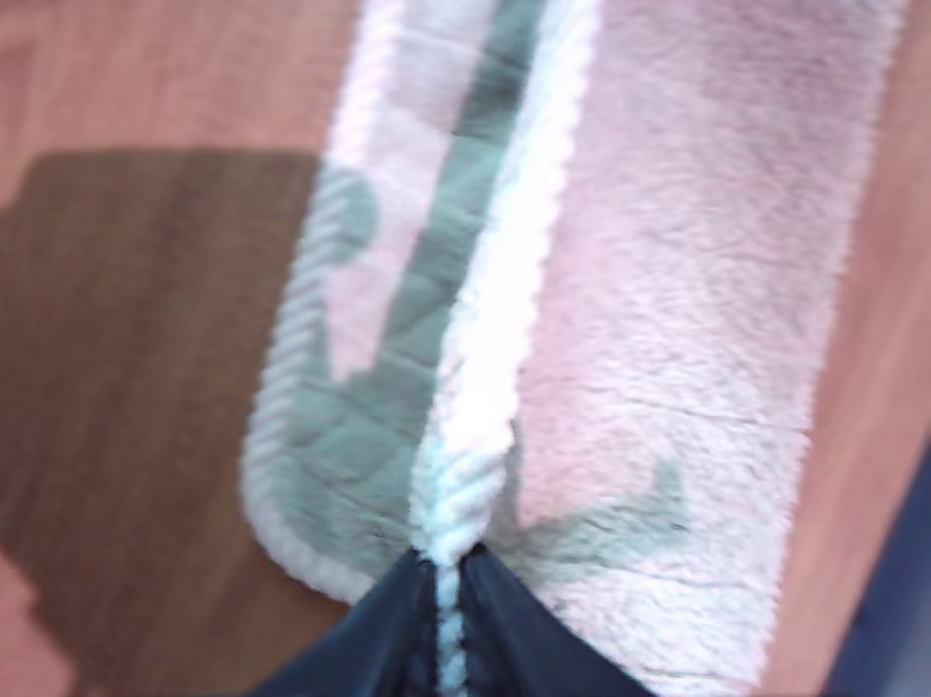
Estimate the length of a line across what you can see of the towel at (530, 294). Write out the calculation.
True size ≈ 14.3 cm
Edge pixels: (300, 246), (821, 356)
Apparent size = sqrt((821 - 300)^2 + (356 - 246)^2) = 532 px
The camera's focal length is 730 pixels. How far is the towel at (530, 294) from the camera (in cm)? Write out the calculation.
Depth = focal length * true size / apparent size = 730 * 14.3 / 532 = 19.6 cm
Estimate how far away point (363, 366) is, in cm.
19.3
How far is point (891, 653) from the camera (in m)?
0.21
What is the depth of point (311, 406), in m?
0.19
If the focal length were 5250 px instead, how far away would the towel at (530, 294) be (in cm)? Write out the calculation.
Depth = focal length * true size / apparent size = 5250 * 14.3 / 532 = 141.1 cm
